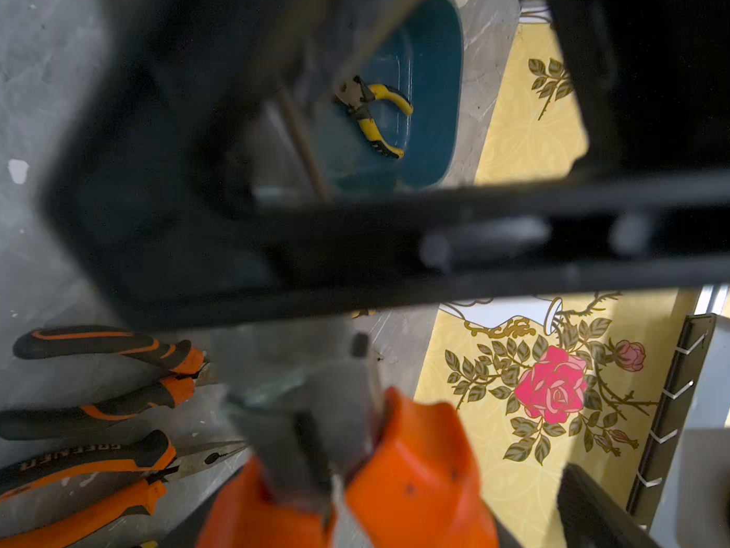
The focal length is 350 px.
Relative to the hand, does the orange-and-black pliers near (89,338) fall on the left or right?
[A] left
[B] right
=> [A] left
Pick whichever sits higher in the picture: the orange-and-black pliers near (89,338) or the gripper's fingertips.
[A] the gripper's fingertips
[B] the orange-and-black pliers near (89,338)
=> [B] the orange-and-black pliers near (89,338)
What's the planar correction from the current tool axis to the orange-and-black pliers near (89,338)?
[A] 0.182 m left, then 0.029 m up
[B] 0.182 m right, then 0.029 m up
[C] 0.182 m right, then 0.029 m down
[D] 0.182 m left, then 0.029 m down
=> [D] 0.182 m left, then 0.029 m down
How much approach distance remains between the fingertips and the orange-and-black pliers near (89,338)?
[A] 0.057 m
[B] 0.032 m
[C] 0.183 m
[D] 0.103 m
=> [D] 0.103 m
